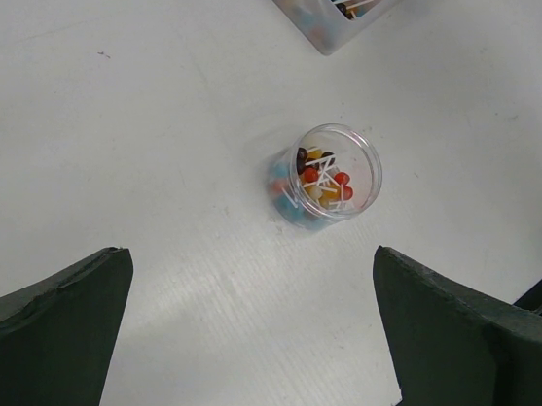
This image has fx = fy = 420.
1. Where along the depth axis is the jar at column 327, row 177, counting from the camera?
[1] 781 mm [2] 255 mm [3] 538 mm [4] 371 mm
[4] 371 mm
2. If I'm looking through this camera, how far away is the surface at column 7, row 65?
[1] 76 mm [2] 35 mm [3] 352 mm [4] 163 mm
[3] 352 mm
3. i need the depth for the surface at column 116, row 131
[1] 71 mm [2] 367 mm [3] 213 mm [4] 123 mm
[2] 367 mm
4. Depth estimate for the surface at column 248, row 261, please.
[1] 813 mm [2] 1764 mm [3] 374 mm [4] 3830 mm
[3] 374 mm
